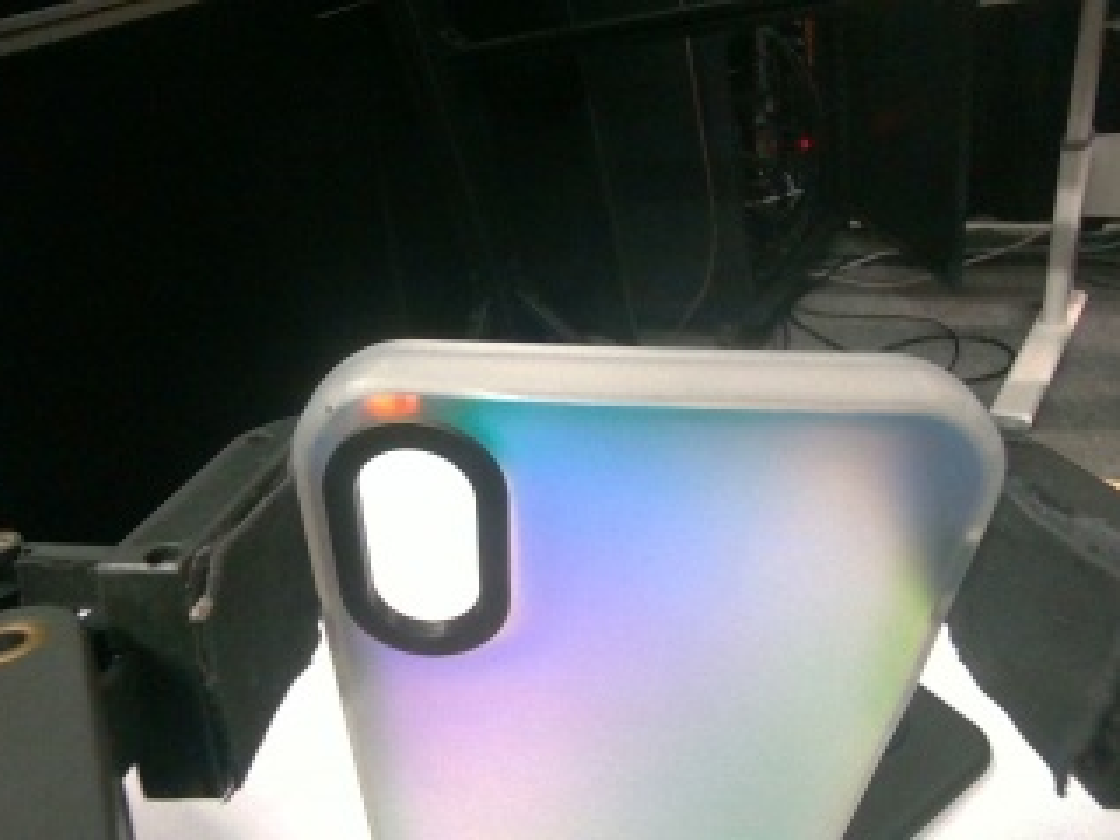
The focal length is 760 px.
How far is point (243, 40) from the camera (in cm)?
118.0
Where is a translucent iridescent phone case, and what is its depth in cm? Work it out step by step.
Position in the image: (733, 498)
Opposite edges: (320, 591), (953, 591)
Size in pixels = 953 - 320 = 633 px
True size: about 6.4 cm
Distance = focal length * true size / size in pixels = 760 * 6.4 / 633 = 7.7 cm
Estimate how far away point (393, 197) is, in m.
1.50
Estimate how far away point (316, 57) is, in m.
1.29
